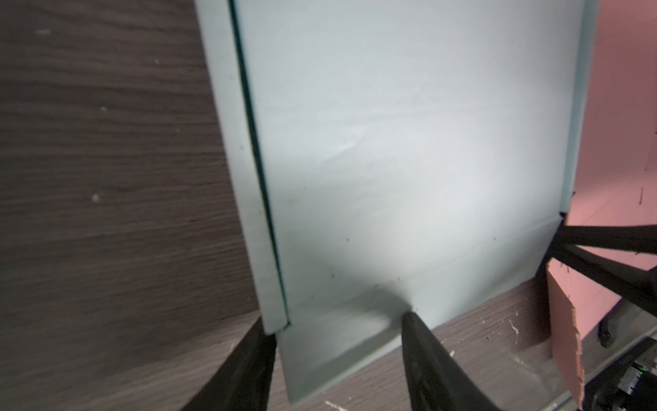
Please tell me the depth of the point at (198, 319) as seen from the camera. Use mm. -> Roughly 97mm.
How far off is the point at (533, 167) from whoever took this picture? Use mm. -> The depth is 97mm.
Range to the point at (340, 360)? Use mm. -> 82mm from the camera.
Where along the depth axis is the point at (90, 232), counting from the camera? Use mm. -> That's 78mm.
